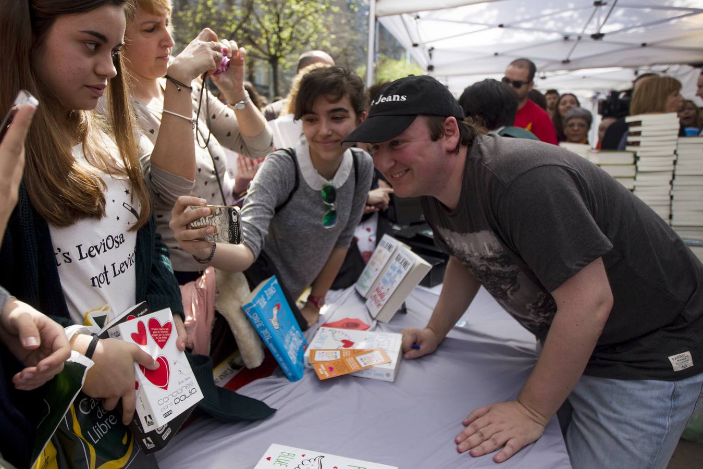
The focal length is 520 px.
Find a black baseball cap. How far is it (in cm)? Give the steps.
Location: (404, 109)
Edges: (342, 143), (447, 89)
Apparent size = √((447 - 342)² + (143 - 89)²) = 118 px
True size ≈ 23.3 cm
Distance from the camera = focal length · true size / apparent size = 520 · 23.3 / 118 = 102.7 cm
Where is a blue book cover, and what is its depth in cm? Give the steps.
Location: (277, 326)
Edges: (259, 284), (299, 378)
Apparent size = √((299 - 259)² + (378 - 284)²) = 102 px
True size ≈ 22.2 cm
Distance from the camera = focal length · true size / apparent size = 520 · 22.2 / 102 = 113.2 cm
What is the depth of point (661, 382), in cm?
101.6
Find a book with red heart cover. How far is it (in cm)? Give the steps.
Location: (137, 426)
Edges: (122, 313), (159, 450)
Apparent size = √((159 - 122)² + (450 - 313)²) = 142 px
True size ≈ 21.1 cm
Distance from the camera = focal length · true size / apparent size = 520 · 21.1 / 142 = 77.3 cm
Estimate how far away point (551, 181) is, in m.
0.92
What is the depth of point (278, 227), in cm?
139.3
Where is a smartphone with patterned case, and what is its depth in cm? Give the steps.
Location: (220, 223)
Edges: (185, 211), (241, 231)
Apparent size = √((241 - 185)² + (231 - 211)²) = 59 px
True size ≈ 11.1 cm
Distance from the camera = focal length · true size / apparent size = 520 · 11.1 / 59 = 97.8 cm
